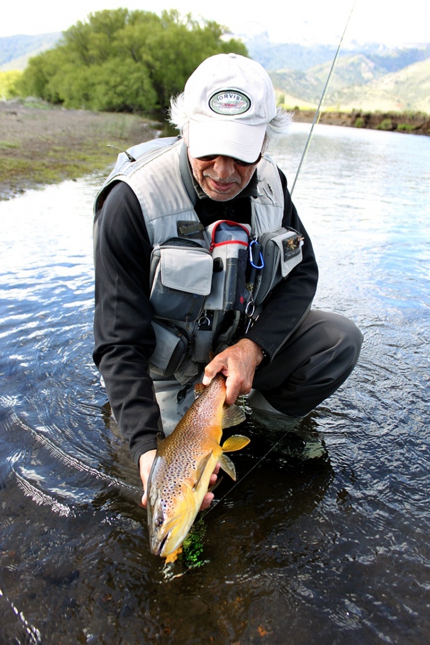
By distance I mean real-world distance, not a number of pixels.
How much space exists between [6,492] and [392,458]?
8.56 feet

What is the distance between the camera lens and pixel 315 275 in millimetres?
3627

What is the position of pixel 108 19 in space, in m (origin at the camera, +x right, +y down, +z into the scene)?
(-16.08, -45.60, 73.50)

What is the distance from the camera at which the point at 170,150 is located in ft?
10.7

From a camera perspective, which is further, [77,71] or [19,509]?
[77,71]

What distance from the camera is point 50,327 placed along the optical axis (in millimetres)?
5387

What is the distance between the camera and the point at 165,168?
10.1ft

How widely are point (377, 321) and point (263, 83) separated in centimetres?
362

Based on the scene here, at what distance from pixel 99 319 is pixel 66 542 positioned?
1.27 meters

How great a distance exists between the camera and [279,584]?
250cm

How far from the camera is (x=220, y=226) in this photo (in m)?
3.16

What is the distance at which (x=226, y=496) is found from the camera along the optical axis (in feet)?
10.1

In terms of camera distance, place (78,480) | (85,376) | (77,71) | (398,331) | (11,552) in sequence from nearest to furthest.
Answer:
(11,552)
(78,480)
(85,376)
(398,331)
(77,71)

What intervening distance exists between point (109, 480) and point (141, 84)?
220 feet

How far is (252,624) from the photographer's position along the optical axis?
229cm

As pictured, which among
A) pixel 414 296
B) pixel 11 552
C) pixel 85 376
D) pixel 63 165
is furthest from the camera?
pixel 63 165

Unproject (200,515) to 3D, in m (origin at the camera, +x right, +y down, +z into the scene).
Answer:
(-0.09, 1.15, 2.89)

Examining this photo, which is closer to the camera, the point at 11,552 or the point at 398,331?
the point at 11,552

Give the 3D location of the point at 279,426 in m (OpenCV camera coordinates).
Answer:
(0.50, 0.81, 3.77)

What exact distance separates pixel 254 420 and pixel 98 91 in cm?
6362

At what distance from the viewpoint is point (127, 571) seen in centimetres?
255

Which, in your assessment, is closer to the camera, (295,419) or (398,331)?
(295,419)

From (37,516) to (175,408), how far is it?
3.50 feet
